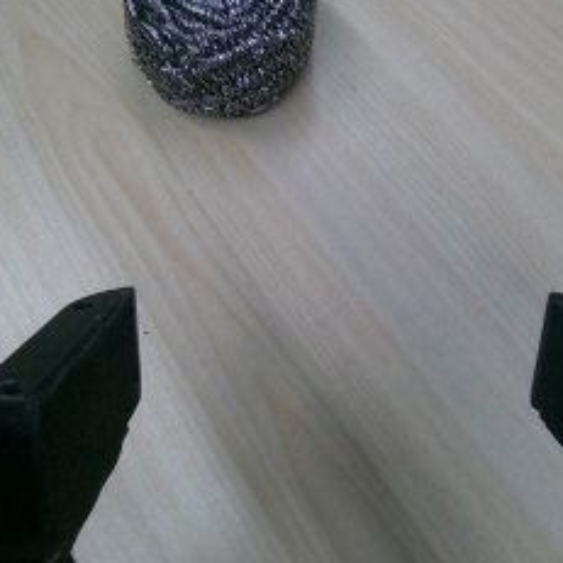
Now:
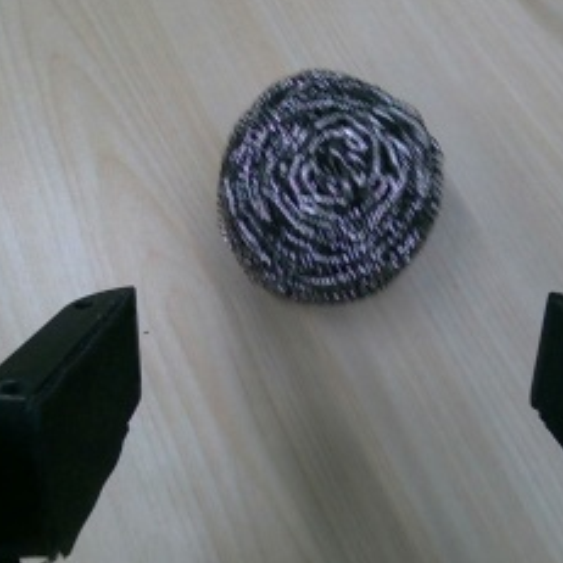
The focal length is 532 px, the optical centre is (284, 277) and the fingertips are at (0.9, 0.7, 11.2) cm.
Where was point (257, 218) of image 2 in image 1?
[155, 12]
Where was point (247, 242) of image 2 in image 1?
[151, 40]
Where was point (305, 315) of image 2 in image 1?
[225, 133]
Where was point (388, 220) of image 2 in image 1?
out of view
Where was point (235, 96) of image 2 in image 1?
out of view
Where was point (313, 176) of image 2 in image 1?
out of view
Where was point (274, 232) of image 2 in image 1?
[172, 21]
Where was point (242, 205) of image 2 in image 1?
[140, 3]
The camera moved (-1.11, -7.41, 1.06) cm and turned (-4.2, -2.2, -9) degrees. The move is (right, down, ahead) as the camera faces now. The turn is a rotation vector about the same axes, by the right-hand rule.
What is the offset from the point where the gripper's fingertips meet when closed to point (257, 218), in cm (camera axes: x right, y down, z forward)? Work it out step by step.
Match in image 1: (155, 12)
Lens distortion: small
With the camera's turn undone = (155, 12) rotated by (4.2, 2.2, 9) degrees = (219, -53)
Disparity in y = -53 - 218 = -271 px
Pixels from centre = -53 - 277 = -330 px
Depth = (focal length * move down - pixels from centre * move ahead) / disparity = (532 * (-7.41) - (-330) * 1.06) / (-271) = (-3942.12 - (-349.8)) / (-271) = -3592.32 / (-271) = 13.3 cm
Right of the camera = (x - centre x) * depth / focal length = (257 - 284) * 13.3 / 532 = -0.7 cm
Down from the camera = (y - centre y) * depth / focal length = (218 - 277) * 13.3 / 532 = -1.5 cm
Offset = (right, down, depth) - fingertips = (-0.7, -1.5, 13.3) - (0.9, 0.7, 11.2) = (-1.6, -2.2, 2.1) cm
Would closing now pinch that exact spot? no
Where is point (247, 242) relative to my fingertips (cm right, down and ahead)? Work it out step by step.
Match in image 1: (151, 40)
Lens distortion: small
With the camera's turn undone = (151, 40) rotated by (4.2, 2.2, 9) degrees = (211, -23)
Disparity in y = -23 - 242 = -265 px
Pixels from centre = -23 - 277 = -300 px
Depth = (focal length * move down - pixels from centre * move ahead) / disparity = (532 * (-7.41) - (-300) * 1.06) / (-265) = (-3942.12 - (-318)) / (-265) = -3624.12 / (-265) = 13.7 cm
Right of the camera = (x - centre x) * depth / focal length = (247 - 284) * 13.7 / 532 = -1.0 cm
Down from the camera = (y - centre y) * depth / focal length = (242 - 277) * 13.7 / 532 = -0.9 cm
Offset = (right, down, depth) - fingertips = (-1.0, -0.9, 13.7) - (0.9, 0.7, 11.2) = (-1.9, -1.6, 2.5) cm
Would closing now pinch that exact spot? no
